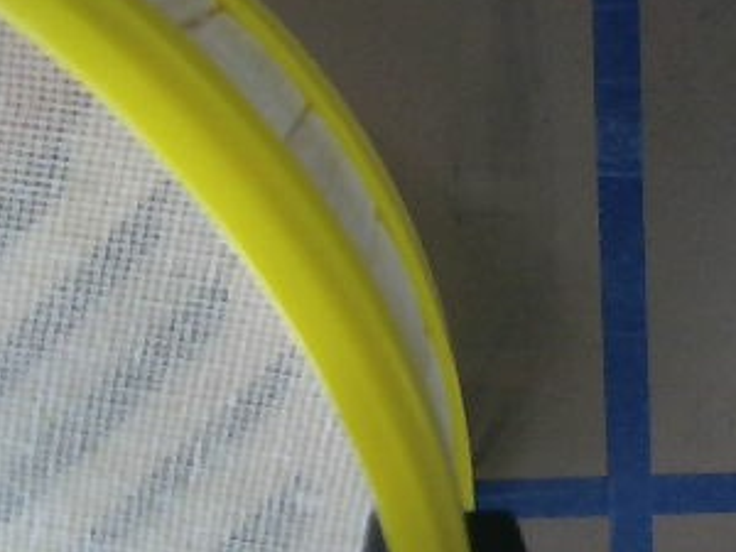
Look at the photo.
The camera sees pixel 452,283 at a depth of 261 mm.
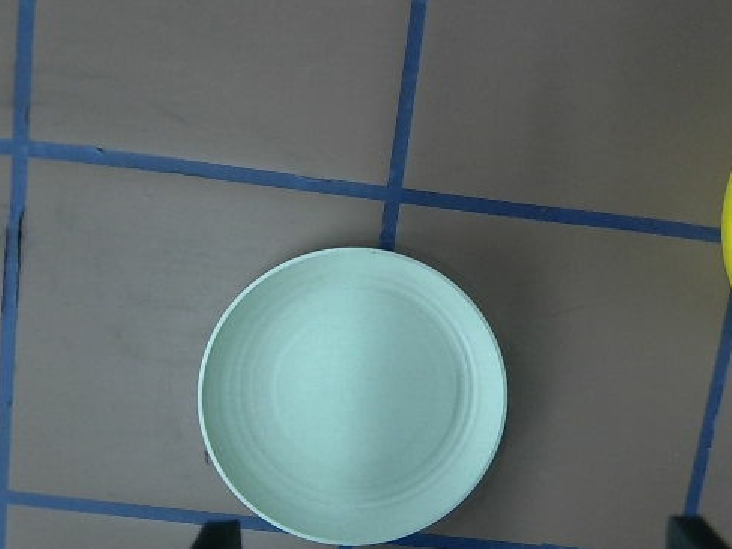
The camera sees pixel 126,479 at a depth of 488 mm.
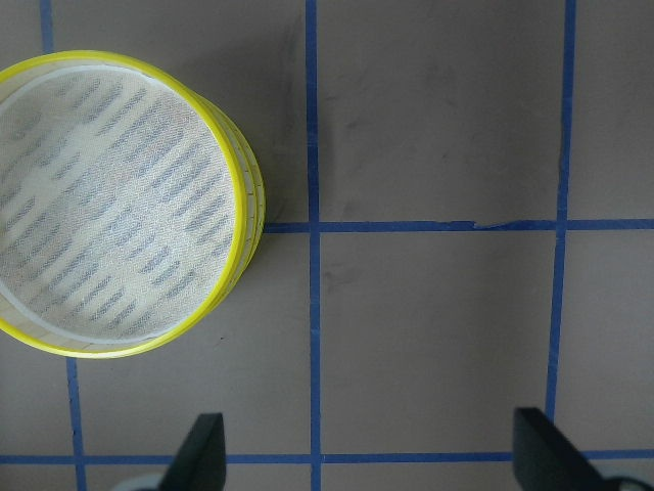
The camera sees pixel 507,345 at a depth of 470 mm.
